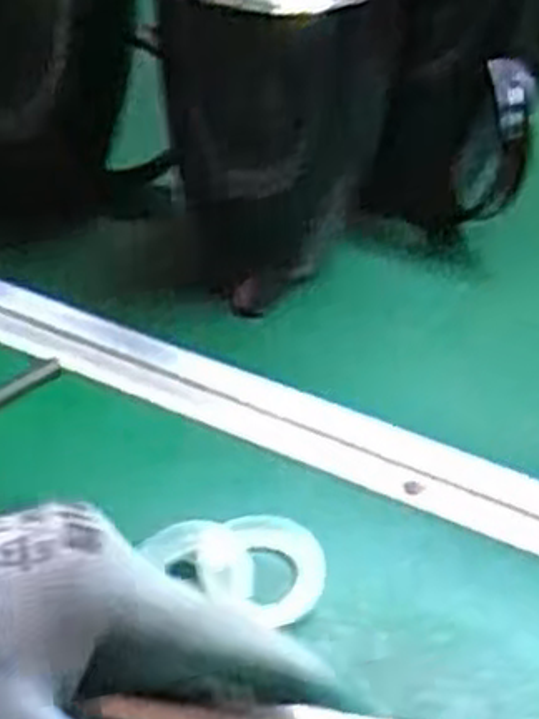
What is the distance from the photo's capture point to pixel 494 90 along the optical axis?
2.312 feet

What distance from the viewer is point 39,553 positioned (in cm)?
31.3

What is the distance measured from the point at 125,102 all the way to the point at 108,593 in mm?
497

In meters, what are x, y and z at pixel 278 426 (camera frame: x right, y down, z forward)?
(0.005, 0.036, 0.652)

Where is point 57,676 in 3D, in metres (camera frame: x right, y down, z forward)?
(-0.056, 0.084, 0.315)

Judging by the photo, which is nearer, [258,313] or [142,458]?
[142,458]

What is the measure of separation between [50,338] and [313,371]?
0.159m

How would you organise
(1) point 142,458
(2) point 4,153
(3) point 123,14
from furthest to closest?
(2) point 4,153
(3) point 123,14
(1) point 142,458

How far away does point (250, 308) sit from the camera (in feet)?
2.379

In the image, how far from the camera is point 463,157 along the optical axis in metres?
0.760

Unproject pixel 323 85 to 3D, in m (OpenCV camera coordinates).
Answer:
(0.030, -0.154, 0.713)

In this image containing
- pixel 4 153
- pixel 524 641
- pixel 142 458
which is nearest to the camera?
pixel 524 641

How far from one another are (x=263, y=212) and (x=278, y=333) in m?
0.073

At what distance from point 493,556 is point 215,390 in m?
0.175

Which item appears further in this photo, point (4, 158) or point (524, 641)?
point (4, 158)

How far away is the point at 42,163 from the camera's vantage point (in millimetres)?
837

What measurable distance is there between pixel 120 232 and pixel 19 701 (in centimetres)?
48.8

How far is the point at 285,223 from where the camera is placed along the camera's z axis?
0.709 metres

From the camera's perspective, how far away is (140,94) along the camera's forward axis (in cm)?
75.0

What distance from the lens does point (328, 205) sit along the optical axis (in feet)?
2.311

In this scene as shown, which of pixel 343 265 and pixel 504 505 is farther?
pixel 343 265

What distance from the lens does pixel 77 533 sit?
317 mm

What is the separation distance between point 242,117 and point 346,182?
0.304ft
